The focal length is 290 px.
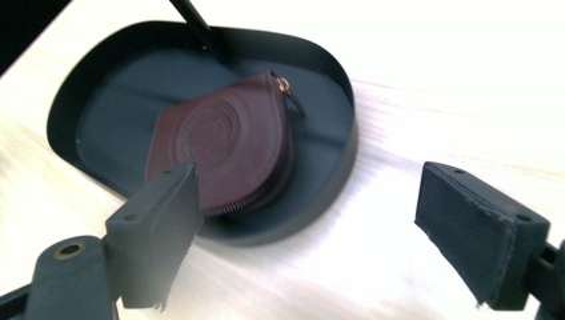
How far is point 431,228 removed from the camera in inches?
3.69

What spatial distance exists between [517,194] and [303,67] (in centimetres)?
15.9

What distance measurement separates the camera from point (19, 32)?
48.2 centimetres

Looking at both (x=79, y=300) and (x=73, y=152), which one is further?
(x=73, y=152)

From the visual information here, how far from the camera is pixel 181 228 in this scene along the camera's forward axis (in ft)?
0.283

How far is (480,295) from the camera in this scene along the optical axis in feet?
0.239

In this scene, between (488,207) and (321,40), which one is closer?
(488,207)

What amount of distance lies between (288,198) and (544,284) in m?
0.135

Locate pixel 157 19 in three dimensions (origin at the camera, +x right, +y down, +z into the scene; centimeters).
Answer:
(-14.6, -16.5, 33.8)

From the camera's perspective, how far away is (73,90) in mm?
292

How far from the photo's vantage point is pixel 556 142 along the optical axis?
0.501 ft

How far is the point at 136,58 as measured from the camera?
0.310 meters

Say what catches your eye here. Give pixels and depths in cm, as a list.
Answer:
- round brown leather zip pouch [220, 140]: 18.1 cm

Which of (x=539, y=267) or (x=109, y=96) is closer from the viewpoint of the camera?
(x=539, y=267)

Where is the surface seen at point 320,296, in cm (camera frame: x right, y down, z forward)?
(2.1, 7.5, 15.8)

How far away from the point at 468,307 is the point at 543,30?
0.174m

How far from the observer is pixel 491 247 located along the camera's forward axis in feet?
0.226
